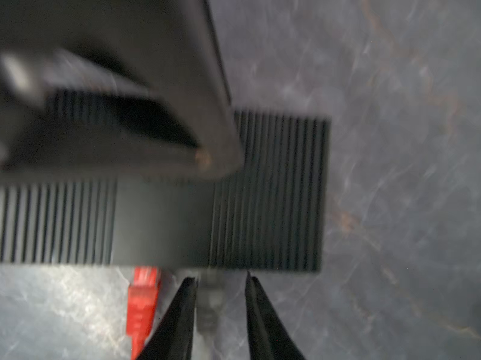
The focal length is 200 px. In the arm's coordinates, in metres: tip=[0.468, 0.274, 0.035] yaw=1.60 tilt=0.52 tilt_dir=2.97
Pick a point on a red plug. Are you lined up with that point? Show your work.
Red plug: at (143, 289)
Spot straight below the gripper: (214, 272)
Offset right in the image ~ -0.034 m
Offset up in the image ~ 0.001 m
Image right, in the arm's axes = (cos(yaw), sin(yaw)) = (cos(1.60), sin(1.60)) = (-0.029, 1.000)
Image up, in the arm's axes = (-sin(yaw), cos(yaw)) = (-1.000, -0.029)
Move = offset right * image right + offset up * image up = -0.034 * (-0.029, 1.000) + 0.001 * (-1.000, -0.029) = (0.000, -0.034) m
Target = tip + move = (0.468, 0.274) + (0.000, -0.034) = (0.468, 0.240) m
Distance to move = sqrt(0.000**2 + (-0.034)**2) = 0.034 m
Lined up (within 0.02 m)? 0.034 >= 0.02, so no
